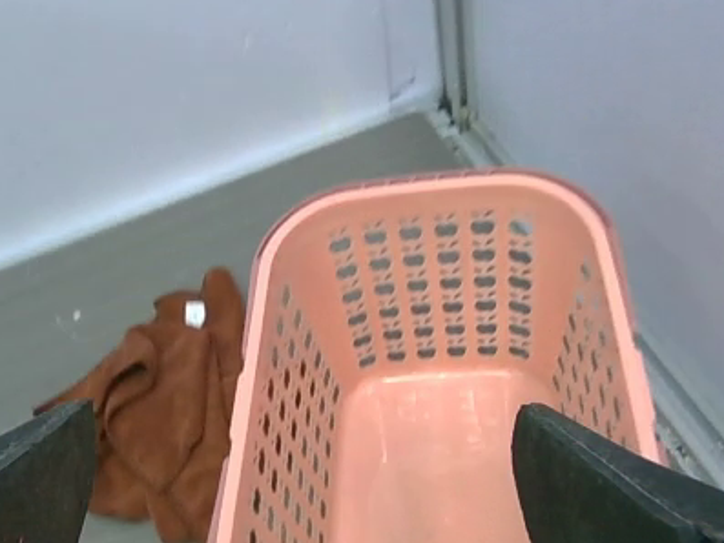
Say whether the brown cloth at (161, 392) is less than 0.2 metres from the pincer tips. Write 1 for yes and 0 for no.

0

